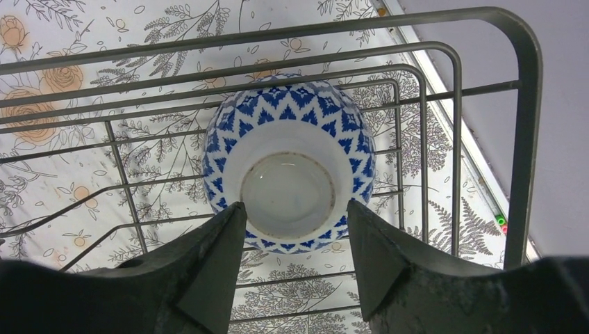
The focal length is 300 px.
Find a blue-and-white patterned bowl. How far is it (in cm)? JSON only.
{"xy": [289, 156], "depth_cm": 14.7}
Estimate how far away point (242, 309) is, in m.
0.262
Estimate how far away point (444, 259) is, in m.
0.076
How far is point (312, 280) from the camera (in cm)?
25.6
